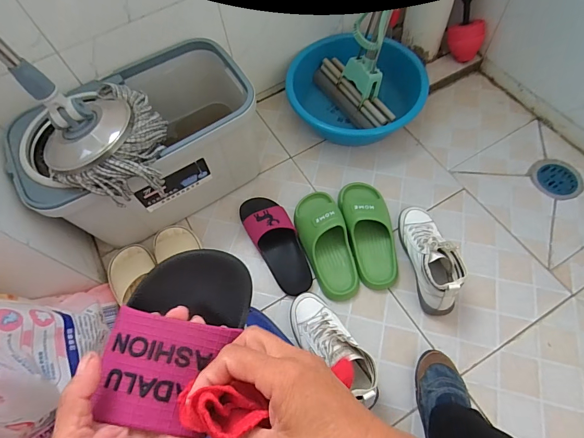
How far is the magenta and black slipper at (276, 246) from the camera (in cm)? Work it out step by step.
Edge pixels: (252, 198), (306, 291)
True span parallel to the image plane ≈ 23.5 cm
Apparent span = √((306 − 252)² + (291 − 198)²) = 108 px
Focal length ≈ 350 px
Depth = focal length × true span / apparent span = 350 × 23.5 / 108 = 76.2 cm
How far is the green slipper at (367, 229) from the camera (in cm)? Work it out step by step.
Edge pixels: (355, 182), (387, 289)
True span parallel to the image plane ≈ 24.2 cm
Apparent span = √((387 − 355)² + (289 − 182)²) = 112 px
Depth = focal length × true span / apparent span = 350 × 24.2 / 112 = 75.6 cm
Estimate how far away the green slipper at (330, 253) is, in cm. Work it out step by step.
Edge pixels: (309, 193), (345, 300)
True span parallel to the image plane ≈ 24.2 cm
Apparent span = √((345 − 309)² + (300 − 193)²) = 113 px
Depth = focal length × true span / apparent span = 350 × 24.2 / 113 = 75.0 cm
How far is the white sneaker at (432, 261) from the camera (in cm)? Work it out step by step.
Edge pixels: (416, 207), (449, 313)
True span parallel to the image plane ≈ 22.4 cm
Apparent span = √((449 − 416)² + (313 − 207)²) = 111 px
Depth = focal length × true span / apparent span = 350 × 22.4 / 111 = 70.6 cm
